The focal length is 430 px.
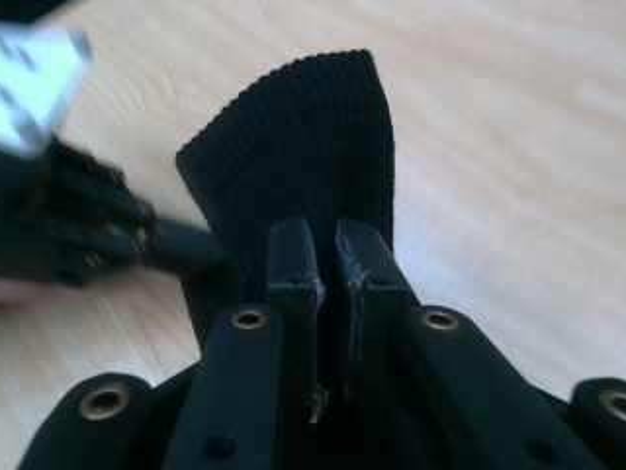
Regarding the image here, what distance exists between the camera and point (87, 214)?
0.195 metres

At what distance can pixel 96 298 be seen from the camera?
0.234m

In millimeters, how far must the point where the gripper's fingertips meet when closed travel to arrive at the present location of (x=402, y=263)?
126

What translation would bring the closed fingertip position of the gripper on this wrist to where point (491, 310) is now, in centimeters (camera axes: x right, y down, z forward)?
(8.7, 3.0, 10.0)

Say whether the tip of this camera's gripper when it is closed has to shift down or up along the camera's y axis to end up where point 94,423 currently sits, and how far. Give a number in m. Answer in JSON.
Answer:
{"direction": "down", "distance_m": 0.017}

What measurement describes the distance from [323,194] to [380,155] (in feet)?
0.072

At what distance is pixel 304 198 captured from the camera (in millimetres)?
107

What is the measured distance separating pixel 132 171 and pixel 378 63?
0.620ft

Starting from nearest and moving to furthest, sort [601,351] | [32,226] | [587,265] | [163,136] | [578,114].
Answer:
1. [32,226]
2. [601,351]
3. [587,265]
4. [578,114]
5. [163,136]

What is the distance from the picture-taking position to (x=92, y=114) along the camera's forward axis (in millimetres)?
312

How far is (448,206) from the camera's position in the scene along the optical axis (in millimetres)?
244

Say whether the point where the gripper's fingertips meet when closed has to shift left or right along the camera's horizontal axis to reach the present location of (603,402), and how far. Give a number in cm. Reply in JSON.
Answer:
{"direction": "right", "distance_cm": 3.8}

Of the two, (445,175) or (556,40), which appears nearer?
(445,175)

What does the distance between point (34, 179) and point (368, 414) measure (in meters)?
0.155

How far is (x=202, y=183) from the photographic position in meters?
0.112

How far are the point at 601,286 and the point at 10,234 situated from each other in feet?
0.868

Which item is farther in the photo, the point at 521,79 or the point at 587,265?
the point at 521,79

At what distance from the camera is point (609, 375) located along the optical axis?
0.195 m

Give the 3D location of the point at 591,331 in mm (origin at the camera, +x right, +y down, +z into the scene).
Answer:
(127, 44, 205)

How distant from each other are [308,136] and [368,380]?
0.198ft

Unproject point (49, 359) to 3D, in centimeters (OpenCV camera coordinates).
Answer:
(-14.3, 6.7, 21.8)

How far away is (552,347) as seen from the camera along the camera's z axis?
202 mm

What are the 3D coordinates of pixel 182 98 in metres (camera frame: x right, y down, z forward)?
(-0.098, -0.102, 0.311)

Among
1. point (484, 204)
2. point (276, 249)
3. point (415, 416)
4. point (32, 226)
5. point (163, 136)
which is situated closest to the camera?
point (415, 416)

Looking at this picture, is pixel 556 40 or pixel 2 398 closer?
pixel 2 398

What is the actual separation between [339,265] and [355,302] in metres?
0.015

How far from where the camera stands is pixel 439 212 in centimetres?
24.2
